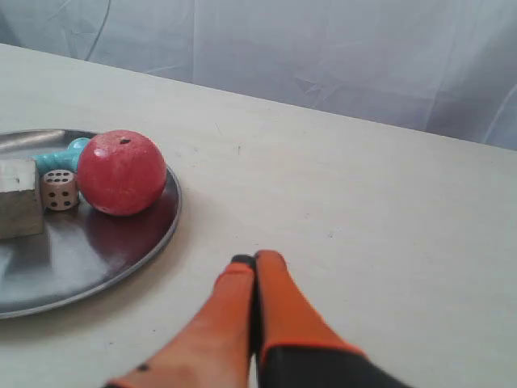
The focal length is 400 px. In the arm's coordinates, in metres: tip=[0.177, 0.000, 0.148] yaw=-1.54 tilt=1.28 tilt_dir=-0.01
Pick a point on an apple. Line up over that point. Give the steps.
Apple: at (121, 173)
Spot straight below the gripper: below the picture
Error right in the picture ≈ -0.100 m
Error up in the picture ≈ 0.205 m
Picture right, in the arm's axes = (cos(yaw), sin(yaw)) = (cos(-1.54), sin(-1.54)) = (0.031, -1.000)
Picture up, in the arm's axes = (-sin(yaw), cos(yaw)) = (1.000, 0.031)
Move = error right * picture right + error up * picture up = -0.100 * (0.031, -1.000) + 0.205 * (1.000, 0.031) = (0.202, 0.106) m
Target = tip + move = (0.177, 0.000) + (0.202, 0.106) = (0.379, 0.106) m
Length of the move = sqrt(0.202^2 + 0.106^2) = 0.228 m
Lined up already (within 0.02 m)? 0.228 >= 0.02, so no
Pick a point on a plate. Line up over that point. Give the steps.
Plate: at (121, 263)
Spot straight below the gripper: below the picture
Error right in the picture ≈ -0.088 m
Error up in the picture ≈ 0.151 m
Picture right, in the arm's axes = (cos(yaw), sin(yaw)) = (cos(-1.54), sin(-1.54)) = (0.031, -1.000)
Picture up, in the arm's axes = (-sin(yaw), cos(yaw)) = (1.000, 0.031)
Move = error right * picture right + error up * picture up = -0.088 * (0.031, -1.000) + 0.151 * (1.000, 0.031) = (0.148, 0.093) m
Target = tip + move = (0.177, 0.000) + (0.148, 0.093) = (0.325, 0.093) m
Length of the move = sqrt(0.148^2 + 0.093^2) = 0.175 m
Lined up already (within 0.02 m)? 0.175 >= 0.02, so no
